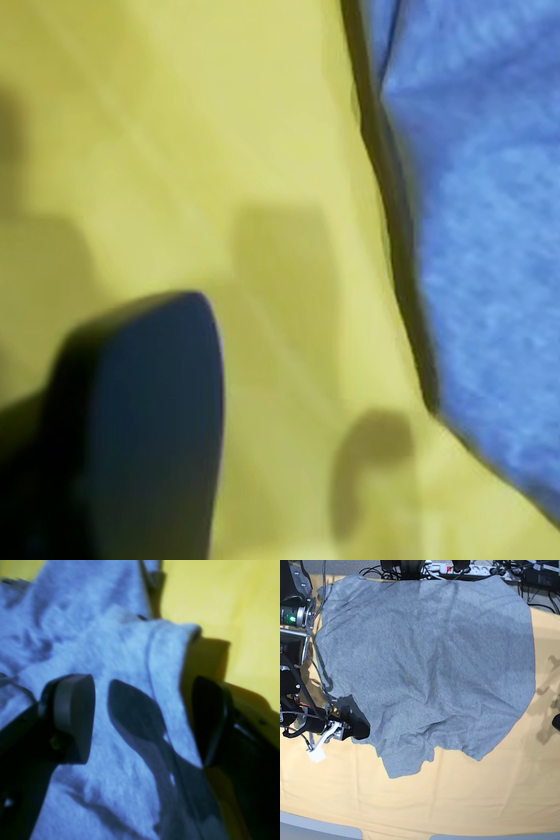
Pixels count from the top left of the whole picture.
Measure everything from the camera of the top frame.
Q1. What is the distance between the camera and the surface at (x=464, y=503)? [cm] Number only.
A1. 27.0

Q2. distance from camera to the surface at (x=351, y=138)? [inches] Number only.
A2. 10.9

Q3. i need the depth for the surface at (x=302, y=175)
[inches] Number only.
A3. 10.8

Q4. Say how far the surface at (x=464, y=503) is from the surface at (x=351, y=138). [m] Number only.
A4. 0.103

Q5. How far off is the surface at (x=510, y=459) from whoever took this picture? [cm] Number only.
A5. 26.6

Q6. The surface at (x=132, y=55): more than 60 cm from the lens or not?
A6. no

